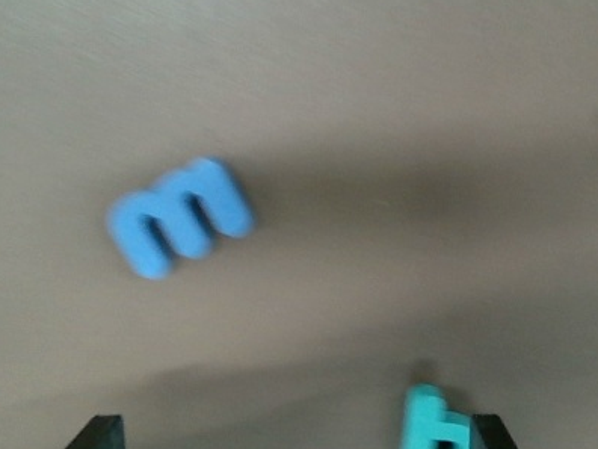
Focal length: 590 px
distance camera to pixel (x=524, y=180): 6.9 in
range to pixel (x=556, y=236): 7.1 in
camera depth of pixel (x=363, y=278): 7.2 in
